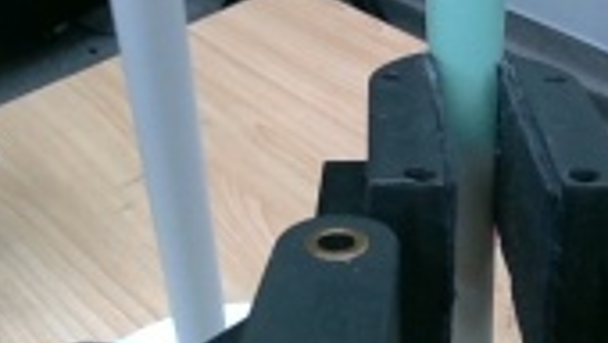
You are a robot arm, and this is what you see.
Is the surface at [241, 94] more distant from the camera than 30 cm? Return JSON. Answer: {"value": true}
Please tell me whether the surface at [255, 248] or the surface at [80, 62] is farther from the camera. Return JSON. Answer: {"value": "surface at [80, 62]"}
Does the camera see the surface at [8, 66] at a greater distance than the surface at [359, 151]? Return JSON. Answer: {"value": true}
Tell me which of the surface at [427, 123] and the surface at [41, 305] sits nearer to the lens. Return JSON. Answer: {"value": "surface at [427, 123]"}
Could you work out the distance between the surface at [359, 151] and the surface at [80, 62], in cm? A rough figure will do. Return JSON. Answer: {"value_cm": 143}
